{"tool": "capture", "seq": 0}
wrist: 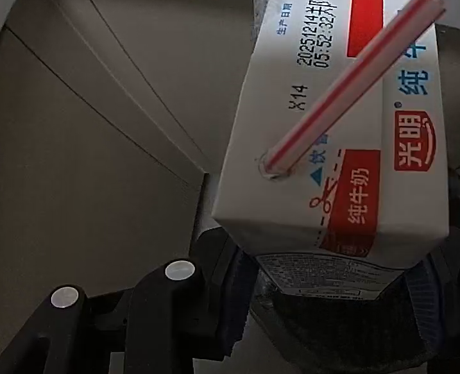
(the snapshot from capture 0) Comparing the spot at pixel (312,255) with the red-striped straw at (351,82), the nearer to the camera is the red-striped straw at (351,82).
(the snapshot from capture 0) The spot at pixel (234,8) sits 0.235 m from the camera.
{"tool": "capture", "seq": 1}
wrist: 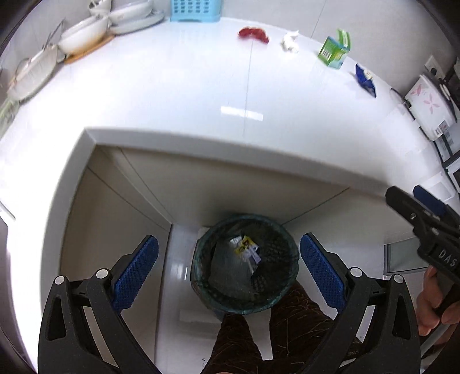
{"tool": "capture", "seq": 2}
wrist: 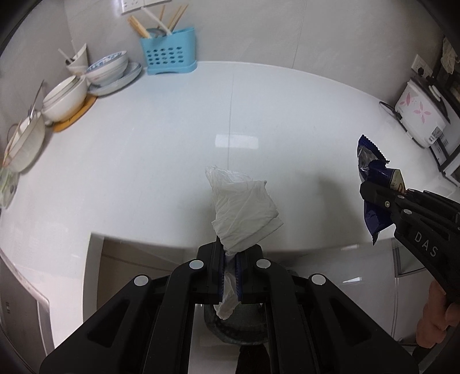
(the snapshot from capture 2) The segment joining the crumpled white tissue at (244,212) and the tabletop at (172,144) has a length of 0.230 m.
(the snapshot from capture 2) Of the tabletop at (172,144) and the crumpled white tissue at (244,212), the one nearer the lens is the crumpled white tissue.
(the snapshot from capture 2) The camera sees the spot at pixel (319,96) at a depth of 0.388 m.
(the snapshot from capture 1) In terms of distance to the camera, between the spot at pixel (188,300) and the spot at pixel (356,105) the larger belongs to the spot at pixel (188,300).
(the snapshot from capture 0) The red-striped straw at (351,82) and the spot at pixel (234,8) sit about 0.200 m from each other.
